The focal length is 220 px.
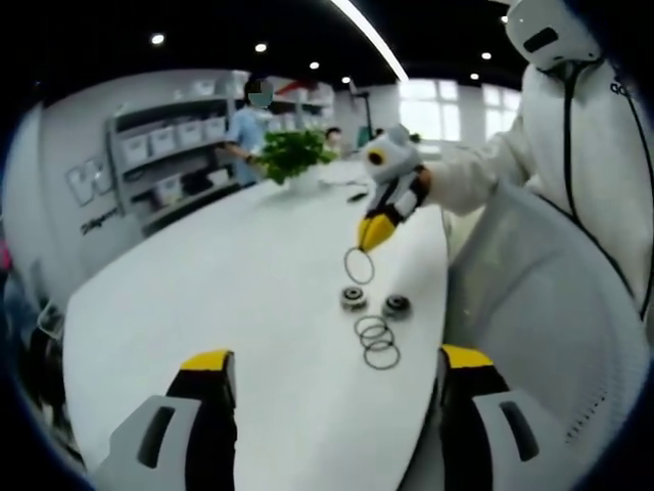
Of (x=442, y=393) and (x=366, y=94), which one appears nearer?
(x=442, y=393)

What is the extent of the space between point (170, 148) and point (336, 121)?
401.3 cm

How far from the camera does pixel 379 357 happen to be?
237 mm

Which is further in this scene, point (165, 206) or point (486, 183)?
point (165, 206)

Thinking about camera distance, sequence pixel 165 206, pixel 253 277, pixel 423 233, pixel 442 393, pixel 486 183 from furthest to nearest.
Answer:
pixel 165 206
pixel 423 233
pixel 253 277
pixel 486 183
pixel 442 393

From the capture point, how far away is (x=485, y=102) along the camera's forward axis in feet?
9.859

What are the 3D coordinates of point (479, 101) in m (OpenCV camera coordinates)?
(3.172, -3.221, 3.072)

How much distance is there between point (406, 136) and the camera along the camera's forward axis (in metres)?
0.267

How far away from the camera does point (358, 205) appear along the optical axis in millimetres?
738

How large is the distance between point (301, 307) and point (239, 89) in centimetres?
290.3

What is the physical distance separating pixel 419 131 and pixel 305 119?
2.502m

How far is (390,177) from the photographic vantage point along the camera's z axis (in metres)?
0.303

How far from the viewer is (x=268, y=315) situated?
1.045 feet

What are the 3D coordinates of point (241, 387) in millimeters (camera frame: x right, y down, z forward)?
(-110, 164, 208)

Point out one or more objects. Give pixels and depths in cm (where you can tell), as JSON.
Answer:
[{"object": "wheels", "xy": [354, 298], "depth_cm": 30.9}, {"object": "ring", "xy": [359, 266]}]

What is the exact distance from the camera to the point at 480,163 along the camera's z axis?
0.292 metres

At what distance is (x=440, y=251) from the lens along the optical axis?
0.425m

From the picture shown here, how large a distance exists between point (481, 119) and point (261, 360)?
534.3 centimetres
